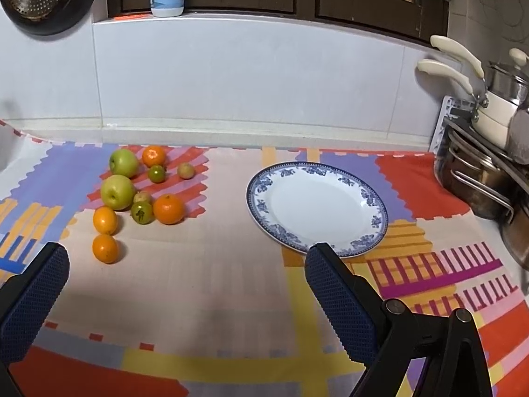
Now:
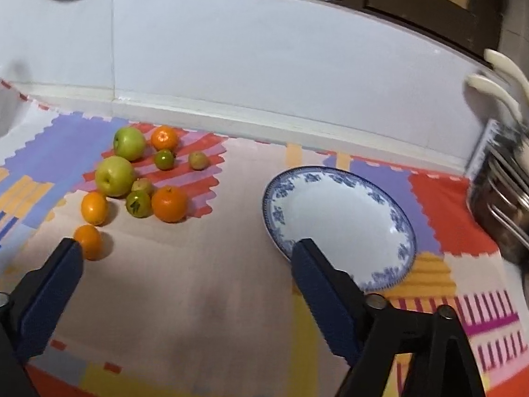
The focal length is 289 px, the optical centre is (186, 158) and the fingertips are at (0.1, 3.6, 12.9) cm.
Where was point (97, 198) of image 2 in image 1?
[107, 212]
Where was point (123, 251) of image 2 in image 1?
[136, 252]
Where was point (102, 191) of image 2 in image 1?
[110, 206]
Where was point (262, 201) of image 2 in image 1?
[246, 196]
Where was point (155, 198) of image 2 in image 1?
[156, 205]
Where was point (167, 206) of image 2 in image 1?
[167, 211]
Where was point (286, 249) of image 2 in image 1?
[274, 232]
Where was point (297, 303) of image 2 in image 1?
[292, 274]
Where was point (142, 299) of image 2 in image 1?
[159, 289]
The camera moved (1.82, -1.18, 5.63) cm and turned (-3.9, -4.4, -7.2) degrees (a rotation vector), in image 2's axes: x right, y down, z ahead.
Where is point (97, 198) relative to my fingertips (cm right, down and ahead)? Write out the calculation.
Match in image 1: (107, 212)
Lens distortion: small
With the camera's turn undone = (107, 212) rotated by (3.9, 4.4, 7.2) degrees = (126, 182)
Shift in x = 126 - 97 = 29 px
Pixels from centre = 126 - 186 = -60 px
Depth = (focal length × move right - pixels from centre × move ahead) / shift = (289 × 1.82 - (-60) × 5.63) / 29 = (525.98 - (-337.8)) / 29 = 863.78 / 29 = 29.8 cm
Right of the camera ≈ -9.6 cm
Down from the camera ≈ 4.3 cm
Offset = (right, down, depth) - fingertips = (-9.6, 4.3, 29.8) - (0.1, 3.6, 12.9) = (-9.7, 0.7, 16.9) cm
Between the fingers? no
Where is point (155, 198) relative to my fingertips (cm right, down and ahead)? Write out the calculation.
Match in image 1: (156, 205)
Lens distortion: small
With the camera's turn undone = (156, 205) rotated by (3.9, 4.4, 7.2) degrees = (174, 182)
Shift in x = 174 - 155 = 19 px
Pixels from centre = 174 - 186 = -12 px
Depth = (focal length × move right - pixels from centre × move ahead) / shift = (289 × 1.82 - (-12) × 5.63) / 19 = (525.98 - (-67.56)) / 19 = 593.54 / 19 = 31.2 cm
Right of the camera = (x - centre x) × depth / focal length = (155 - 186) × 31.2 / 289 = -3.3 cm
Down from the camera = (y - centre y) × depth / focal length = (198 - 158) × 31.2 / 289 = 4.3 cm
Offset = (right, down, depth) - fingertips = (-3.3, 4.3, 31.2) - (0.1, 3.6, 12.9) = (-3.4, 0.7, 18.3) cm
Between the fingers? no
